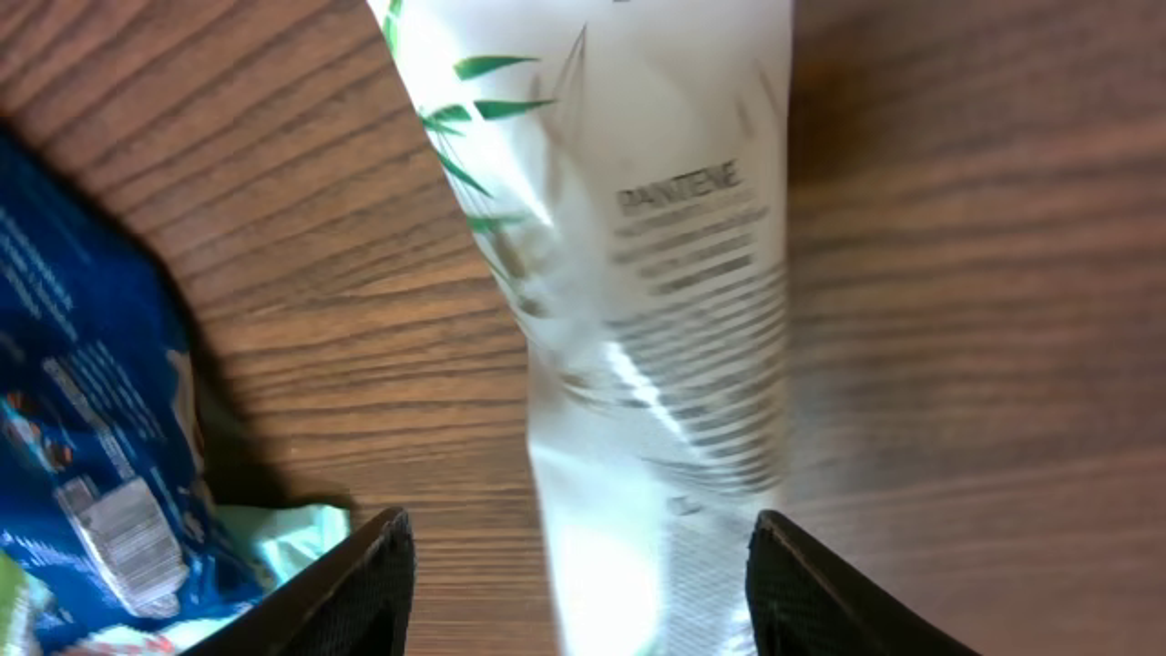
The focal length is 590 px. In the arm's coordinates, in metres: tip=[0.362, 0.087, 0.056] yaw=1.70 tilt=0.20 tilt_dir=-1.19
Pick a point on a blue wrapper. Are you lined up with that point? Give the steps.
Blue wrapper: at (112, 531)
Spot straight below the gripper: (604, 431)
Error right in the picture ≈ -0.125 m
Error up in the picture ≈ -0.041 m
Picture right, in the arm's axes = (cos(yaw), sin(yaw)) = (cos(1.70), sin(1.70)) = (-0.129, 0.992)
Picture up, in the arm's axes = (-sin(yaw), cos(yaw)) = (-0.992, -0.129)
Move = error right * picture right + error up * picture up = -0.125 * (-0.129, 0.992) + (-0.041) * (-0.992, -0.129) = (0.057, -0.119) m
Goal = tip + move = (0.362, 0.087) + (0.057, -0.119) = (0.419, -0.032) m
Length of the move = sqrt(0.057^2 + (-0.119)^2) = 0.132 m
Lined up (within 0.02 m)? 0.132 >= 0.02, so no
